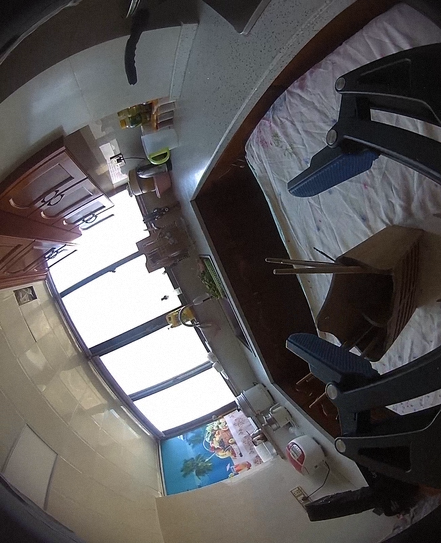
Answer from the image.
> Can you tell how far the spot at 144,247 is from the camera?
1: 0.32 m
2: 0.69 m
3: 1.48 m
3
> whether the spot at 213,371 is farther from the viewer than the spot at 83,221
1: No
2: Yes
2
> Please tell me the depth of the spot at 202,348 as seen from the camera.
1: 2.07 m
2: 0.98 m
1
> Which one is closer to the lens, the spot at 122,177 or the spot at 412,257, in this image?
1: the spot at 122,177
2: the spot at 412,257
2
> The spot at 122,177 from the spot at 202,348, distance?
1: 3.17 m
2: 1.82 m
2
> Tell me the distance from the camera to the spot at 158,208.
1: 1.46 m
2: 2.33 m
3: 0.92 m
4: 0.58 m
1
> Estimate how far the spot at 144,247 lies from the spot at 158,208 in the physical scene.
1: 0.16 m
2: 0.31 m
2
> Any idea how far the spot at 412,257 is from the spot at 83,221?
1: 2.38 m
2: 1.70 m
2
